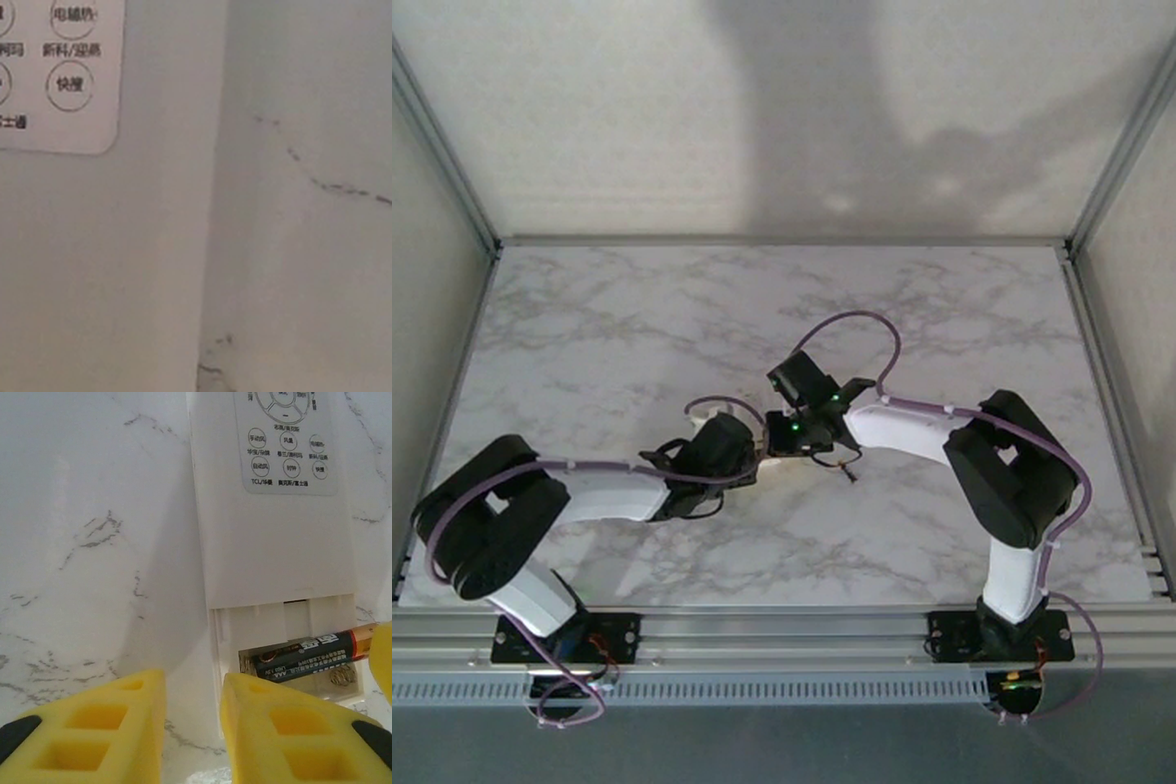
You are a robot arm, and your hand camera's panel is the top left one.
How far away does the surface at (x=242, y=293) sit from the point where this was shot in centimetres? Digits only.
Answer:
10.8
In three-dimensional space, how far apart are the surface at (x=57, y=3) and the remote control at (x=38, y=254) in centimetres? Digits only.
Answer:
3.1
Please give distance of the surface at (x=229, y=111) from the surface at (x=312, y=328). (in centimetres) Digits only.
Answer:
3.1
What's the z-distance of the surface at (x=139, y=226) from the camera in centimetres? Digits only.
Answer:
9.2
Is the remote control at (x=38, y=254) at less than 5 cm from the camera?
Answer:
no
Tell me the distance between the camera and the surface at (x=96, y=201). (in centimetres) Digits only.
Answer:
9.3
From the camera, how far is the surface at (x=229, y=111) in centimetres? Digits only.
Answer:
10.7
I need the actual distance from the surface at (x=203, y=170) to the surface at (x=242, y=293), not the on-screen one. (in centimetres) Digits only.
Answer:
2.1
